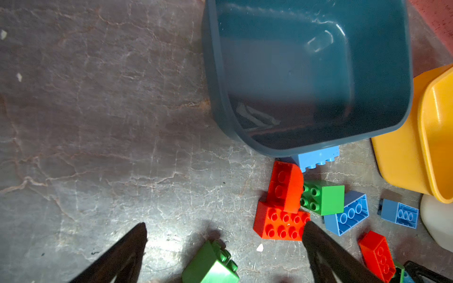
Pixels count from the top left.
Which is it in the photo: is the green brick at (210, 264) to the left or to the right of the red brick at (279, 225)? Left
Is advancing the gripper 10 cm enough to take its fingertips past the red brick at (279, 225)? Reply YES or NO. YES
